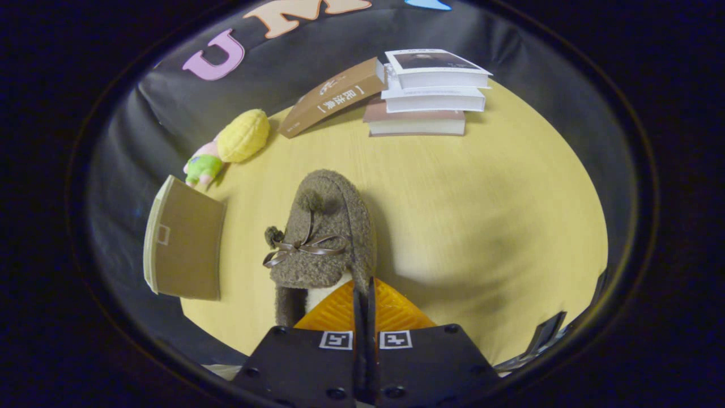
<question>What depth would a depth sensor at the camera report for the spot at (412, 255)?</question>
<answer>214 mm.</answer>
<question>Between the spot at (511, 230) and the spot at (359, 262), which is nearer the lens?</question>
<answer>The spot at (359, 262).</answer>
<question>If I'm looking through this camera, how far away is the spot at (337, 319)?</question>
<answer>89 mm.</answer>
<question>At what distance from the camera does the spot at (515, 260) appear?</question>
<answer>168 mm.</answer>
<question>What distance separates the spot at (248, 324) from the camera?</question>
<answer>241 mm.</answer>
<question>What is the depth value of the spot at (362, 165)?</question>
<answer>286 mm.</answer>
